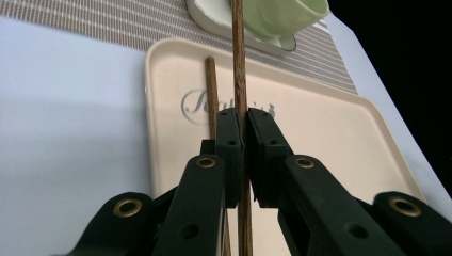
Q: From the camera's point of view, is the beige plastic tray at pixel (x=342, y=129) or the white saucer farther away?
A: The beige plastic tray.
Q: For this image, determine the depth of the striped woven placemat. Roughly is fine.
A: 0.18m.
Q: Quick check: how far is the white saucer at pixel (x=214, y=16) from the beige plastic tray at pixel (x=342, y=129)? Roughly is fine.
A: 0.21m.
